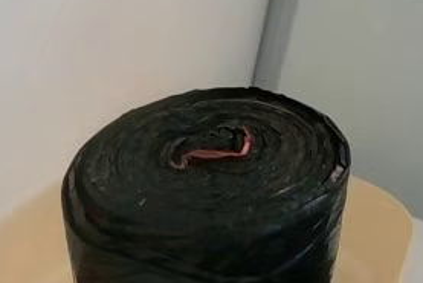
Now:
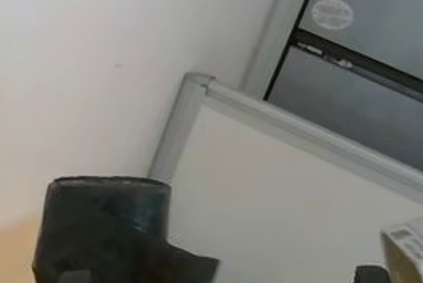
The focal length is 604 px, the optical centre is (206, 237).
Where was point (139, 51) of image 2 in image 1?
out of view
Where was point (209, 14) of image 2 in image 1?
out of view
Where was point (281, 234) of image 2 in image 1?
[417, 98]
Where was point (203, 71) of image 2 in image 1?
out of view
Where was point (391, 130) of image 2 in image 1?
out of view
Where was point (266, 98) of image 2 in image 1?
out of view
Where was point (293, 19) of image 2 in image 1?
out of view
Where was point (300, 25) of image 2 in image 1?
out of view
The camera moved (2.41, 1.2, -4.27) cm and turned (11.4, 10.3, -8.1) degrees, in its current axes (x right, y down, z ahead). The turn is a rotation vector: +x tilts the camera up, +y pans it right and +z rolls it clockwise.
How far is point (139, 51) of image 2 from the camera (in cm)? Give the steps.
Same point in image 1: out of view, so can't triangulate
Estimated depth: about 60.6 cm
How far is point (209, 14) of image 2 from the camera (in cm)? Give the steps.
Same point in image 1: out of view, so can't triangulate
Estimated depth: about 70.4 cm
